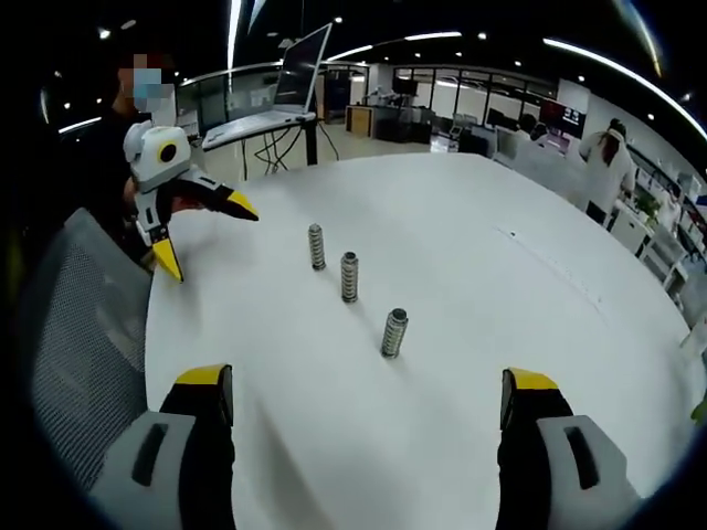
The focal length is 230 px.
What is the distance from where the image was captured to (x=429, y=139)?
167.52 inches

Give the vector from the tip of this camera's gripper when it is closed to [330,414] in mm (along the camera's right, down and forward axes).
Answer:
(-29, 51, 31)

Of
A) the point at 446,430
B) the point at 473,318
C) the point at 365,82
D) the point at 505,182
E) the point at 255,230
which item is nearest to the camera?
the point at 446,430

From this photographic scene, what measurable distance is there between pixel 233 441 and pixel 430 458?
0.501ft

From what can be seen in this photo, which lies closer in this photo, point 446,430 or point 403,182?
point 446,430

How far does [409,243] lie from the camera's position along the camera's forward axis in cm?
33.0

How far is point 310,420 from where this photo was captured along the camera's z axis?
0.15 m

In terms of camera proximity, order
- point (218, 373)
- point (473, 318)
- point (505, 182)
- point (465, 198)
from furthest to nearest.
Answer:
point (505, 182) > point (465, 198) > point (473, 318) > point (218, 373)

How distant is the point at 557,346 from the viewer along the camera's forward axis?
0.642ft

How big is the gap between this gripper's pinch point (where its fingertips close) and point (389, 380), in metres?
0.07

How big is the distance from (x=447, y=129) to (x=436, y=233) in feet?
19.18

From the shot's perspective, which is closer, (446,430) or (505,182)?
(446,430)

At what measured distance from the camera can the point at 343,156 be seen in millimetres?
3284

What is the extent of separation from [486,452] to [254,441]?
0.18 meters

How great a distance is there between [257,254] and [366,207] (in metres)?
0.21

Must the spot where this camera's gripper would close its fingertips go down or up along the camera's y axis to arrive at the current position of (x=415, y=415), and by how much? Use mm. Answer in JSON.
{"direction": "down", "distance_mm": 54}

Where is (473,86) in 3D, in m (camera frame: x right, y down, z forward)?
(2.671, -4.424, 3.859)

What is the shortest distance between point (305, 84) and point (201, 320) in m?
0.53

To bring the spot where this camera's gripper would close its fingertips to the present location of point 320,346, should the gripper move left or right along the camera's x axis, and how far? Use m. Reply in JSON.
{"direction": "left", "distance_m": 0.042}

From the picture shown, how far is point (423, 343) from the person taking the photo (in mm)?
209

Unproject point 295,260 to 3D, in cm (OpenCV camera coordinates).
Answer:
(-8.6, -1.3, 29.2)

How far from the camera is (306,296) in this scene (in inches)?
9.77

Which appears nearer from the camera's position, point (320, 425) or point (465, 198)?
point (320, 425)

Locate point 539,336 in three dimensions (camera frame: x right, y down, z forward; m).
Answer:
(0.208, 0.077, 0.209)

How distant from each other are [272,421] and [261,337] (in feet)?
0.28

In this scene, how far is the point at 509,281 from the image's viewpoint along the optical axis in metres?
0.28

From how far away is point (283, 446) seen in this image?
5.19 inches
